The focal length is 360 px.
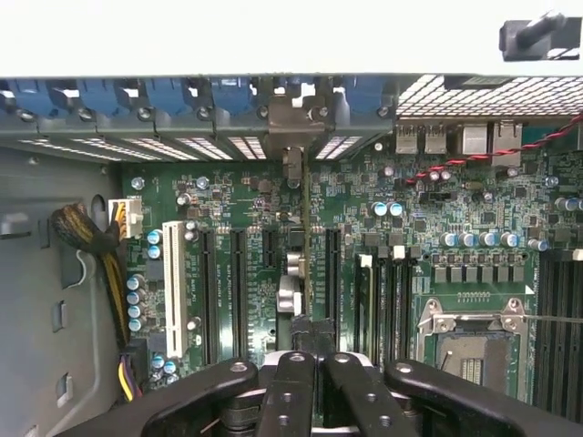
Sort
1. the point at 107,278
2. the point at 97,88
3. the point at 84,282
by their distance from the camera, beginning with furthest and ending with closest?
the point at 107,278, the point at 84,282, the point at 97,88

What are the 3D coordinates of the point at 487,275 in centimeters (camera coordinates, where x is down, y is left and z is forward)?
(3.4, -12.8, 23.2)

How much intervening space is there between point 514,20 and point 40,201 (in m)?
0.190

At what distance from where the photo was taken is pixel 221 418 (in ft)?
0.305

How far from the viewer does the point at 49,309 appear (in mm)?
171

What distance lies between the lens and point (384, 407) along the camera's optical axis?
0.081 m

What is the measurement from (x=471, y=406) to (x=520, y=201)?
0.643 ft

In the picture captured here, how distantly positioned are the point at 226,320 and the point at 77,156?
0.132m

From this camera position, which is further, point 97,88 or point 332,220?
point 332,220

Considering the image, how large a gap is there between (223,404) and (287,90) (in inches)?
3.82

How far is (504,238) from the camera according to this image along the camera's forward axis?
0.233m

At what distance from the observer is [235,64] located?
8.2 cm

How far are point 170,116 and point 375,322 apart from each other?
7.21 inches

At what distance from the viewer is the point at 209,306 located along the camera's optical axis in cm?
23.7

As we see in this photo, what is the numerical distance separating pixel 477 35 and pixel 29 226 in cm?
18.1

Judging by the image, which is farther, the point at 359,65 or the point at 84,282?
the point at 84,282

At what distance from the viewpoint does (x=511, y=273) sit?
235 mm

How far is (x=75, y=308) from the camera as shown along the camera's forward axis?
0.627 feet

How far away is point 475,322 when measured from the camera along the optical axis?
23.9cm

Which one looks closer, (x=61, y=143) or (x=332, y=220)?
(x=61, y=143)

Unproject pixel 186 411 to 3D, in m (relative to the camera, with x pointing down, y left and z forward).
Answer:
(0.046, 0.025, 0.086)

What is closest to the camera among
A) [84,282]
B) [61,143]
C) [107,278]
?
[61,143]

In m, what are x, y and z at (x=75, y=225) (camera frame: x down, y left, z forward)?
(0.001, 0.100, 0.165)
